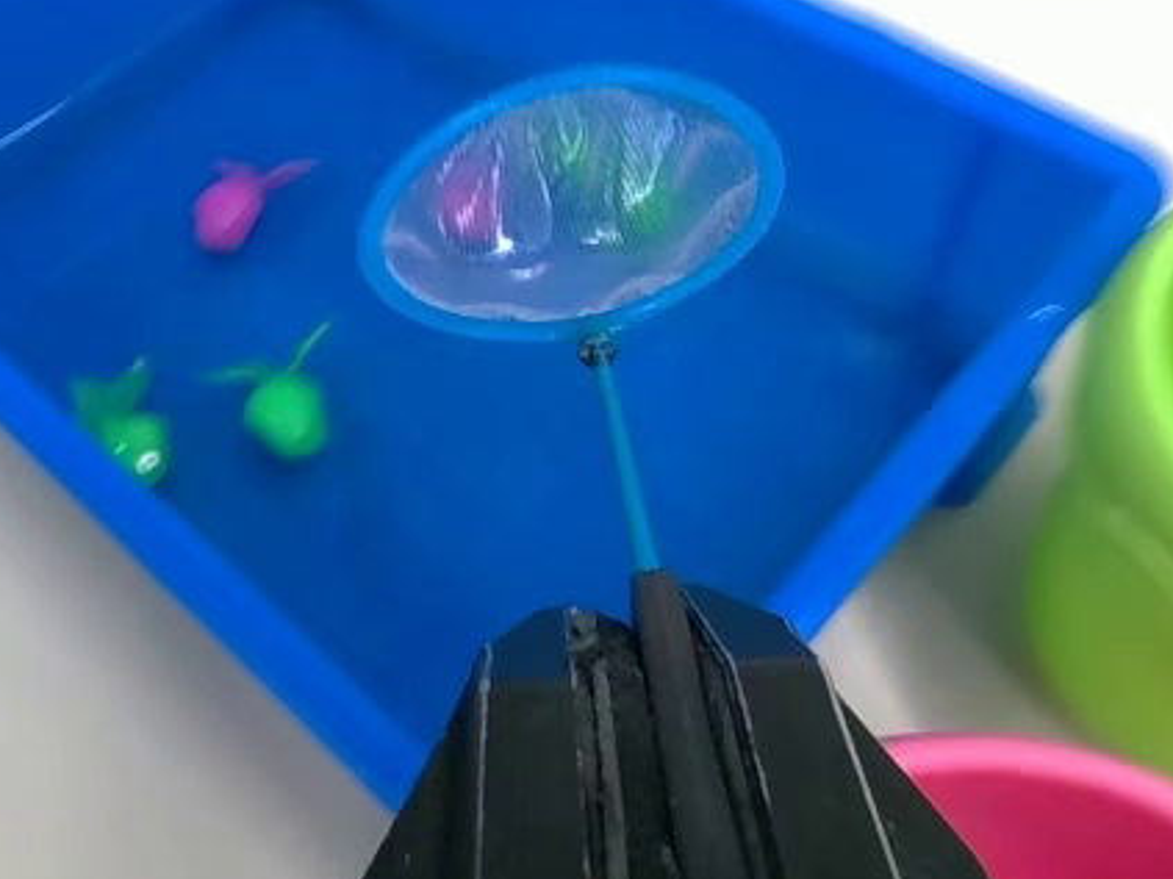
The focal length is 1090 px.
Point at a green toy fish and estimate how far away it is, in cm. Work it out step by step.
Location: (284, 411)
Opposite edges: (278, 370), (317, 453)
Apparent size = sqrt((317 - 278)**2 + (453 - 370)**2) = 92 px
True size ~ 2.3 cm
Depth = focal length * true size / apparent size = 1090 * 2.3 / 92 = 27.2 cm
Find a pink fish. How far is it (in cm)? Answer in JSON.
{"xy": [228, 209], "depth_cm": 29.8}
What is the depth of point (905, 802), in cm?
6.3
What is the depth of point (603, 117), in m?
0.200
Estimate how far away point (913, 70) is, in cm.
23.4
